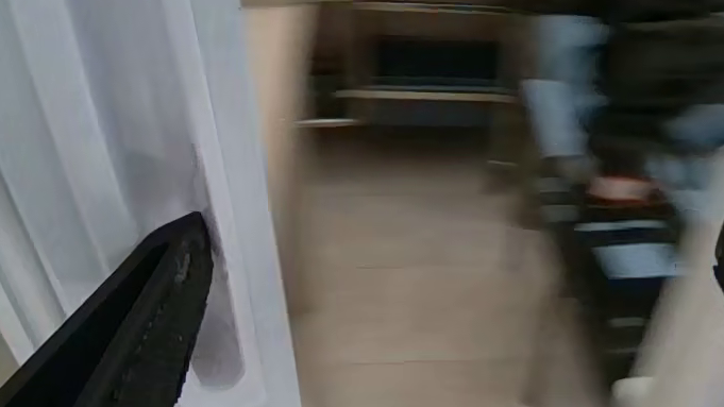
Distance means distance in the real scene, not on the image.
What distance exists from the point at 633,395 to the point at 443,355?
1.24m

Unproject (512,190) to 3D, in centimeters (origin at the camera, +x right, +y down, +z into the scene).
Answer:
(50.3, -4.2, 228.3)

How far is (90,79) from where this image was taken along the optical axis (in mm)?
108

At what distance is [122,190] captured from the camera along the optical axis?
12.0 cm

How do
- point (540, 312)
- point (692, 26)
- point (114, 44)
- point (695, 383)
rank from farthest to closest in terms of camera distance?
1. point (540, 312)
2. point (692, 26)
3. point (695, 383)
4. point (114, 44)

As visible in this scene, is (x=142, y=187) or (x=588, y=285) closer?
(x=142, y=187)

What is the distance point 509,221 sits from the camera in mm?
2159

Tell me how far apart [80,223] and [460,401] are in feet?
5.07

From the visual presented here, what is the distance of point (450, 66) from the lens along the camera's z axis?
254.7cm

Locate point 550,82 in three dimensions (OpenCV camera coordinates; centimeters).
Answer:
(41.9, -26.9, 153.7)

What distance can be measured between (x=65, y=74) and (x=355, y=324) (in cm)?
168.8

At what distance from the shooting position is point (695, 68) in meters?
0.62

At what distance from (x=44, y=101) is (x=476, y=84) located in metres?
2.48

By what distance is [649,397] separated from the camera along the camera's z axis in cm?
45.6

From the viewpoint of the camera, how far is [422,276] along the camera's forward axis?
1.93 m

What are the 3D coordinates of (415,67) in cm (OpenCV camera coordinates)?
(19.6, -49.2, 255.1)

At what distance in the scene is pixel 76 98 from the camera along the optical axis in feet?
0.36

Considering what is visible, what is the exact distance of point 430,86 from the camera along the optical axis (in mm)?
2513

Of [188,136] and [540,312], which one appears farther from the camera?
[540,312]

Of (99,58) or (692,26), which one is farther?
(692,26)

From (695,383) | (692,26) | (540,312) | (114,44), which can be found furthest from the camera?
(540,312)

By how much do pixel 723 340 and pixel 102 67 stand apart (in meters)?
0.39

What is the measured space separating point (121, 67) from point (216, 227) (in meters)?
0.03
